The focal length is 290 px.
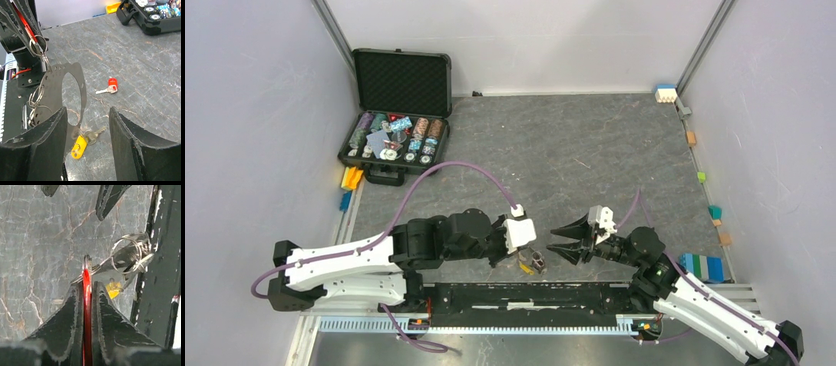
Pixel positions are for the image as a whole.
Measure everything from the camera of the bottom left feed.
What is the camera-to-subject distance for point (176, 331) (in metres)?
0.353

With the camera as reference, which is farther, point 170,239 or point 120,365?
point 170,239

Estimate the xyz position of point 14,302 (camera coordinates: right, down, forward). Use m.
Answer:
(-0.099, 0.035, 0.381)

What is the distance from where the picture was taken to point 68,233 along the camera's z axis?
38.2 cm

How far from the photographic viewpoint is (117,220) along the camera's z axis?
0.376 m

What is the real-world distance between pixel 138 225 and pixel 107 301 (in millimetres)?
277

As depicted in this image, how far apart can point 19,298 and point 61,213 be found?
0.411 ft

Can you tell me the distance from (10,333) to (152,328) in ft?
0.591

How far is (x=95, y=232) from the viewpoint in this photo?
37.8 cm

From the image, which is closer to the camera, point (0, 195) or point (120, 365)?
point (120, 365)

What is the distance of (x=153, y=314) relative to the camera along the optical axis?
359 mm

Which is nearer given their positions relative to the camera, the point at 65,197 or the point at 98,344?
the point at 98,344

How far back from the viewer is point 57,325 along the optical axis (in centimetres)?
9.0

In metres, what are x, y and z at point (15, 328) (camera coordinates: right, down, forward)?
(-0.096, 0.068, 0.377)

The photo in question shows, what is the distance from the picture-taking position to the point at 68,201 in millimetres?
387

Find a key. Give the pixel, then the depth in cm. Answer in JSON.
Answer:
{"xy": [86, 303], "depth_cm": 11.2}

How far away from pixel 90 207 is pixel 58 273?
0.325 feet

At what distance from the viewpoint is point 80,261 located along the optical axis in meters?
0.376
